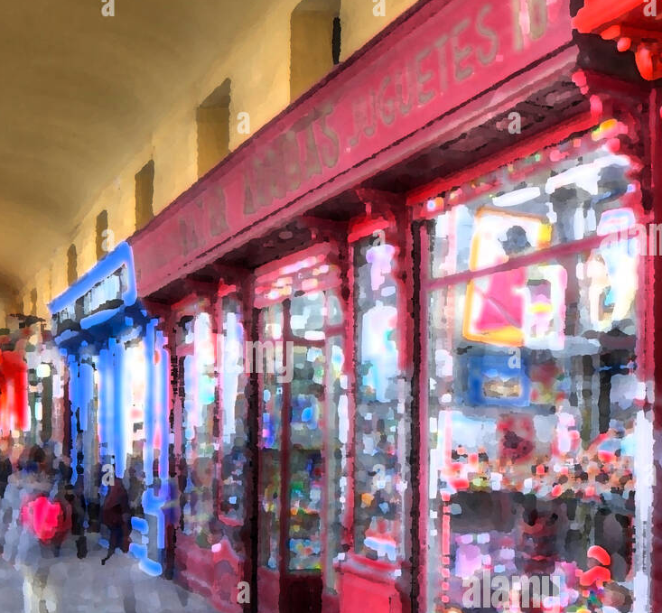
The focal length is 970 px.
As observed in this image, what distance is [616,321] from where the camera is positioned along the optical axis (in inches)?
205

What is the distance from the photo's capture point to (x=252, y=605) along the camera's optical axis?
913 cm

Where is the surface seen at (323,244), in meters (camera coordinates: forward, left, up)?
(8.15, 0.07, 0.51)

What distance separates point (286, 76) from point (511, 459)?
497 centimetres

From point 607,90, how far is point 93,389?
1390cm

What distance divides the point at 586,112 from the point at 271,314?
15.4ft

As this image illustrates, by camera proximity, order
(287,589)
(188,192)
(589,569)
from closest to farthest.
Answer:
1. (589,569)
2. (287,589)
3. (188,192)

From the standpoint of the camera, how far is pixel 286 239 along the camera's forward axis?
28.3 ft

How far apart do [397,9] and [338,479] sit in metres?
3.67

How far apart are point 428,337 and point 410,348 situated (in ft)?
0.48

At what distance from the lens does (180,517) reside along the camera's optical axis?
38.1 ft

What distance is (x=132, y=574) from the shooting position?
38.1ft

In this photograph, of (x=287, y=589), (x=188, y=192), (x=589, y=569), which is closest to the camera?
(x=589, y=569)

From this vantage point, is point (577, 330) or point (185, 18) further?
point (185, 18)

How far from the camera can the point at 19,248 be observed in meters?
25.9

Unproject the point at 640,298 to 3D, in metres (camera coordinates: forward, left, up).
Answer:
(4.72, -1.44, 0.03)

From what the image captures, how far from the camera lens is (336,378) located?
26.6 feet

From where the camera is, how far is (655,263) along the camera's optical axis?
4574 mm

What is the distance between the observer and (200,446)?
36.1 feet

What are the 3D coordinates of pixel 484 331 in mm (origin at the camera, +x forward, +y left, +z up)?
(6261, -966, -168)

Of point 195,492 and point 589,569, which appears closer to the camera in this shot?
point 589,569

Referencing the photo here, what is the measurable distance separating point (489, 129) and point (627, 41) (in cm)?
137

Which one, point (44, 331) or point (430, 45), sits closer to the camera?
point (430, 45)
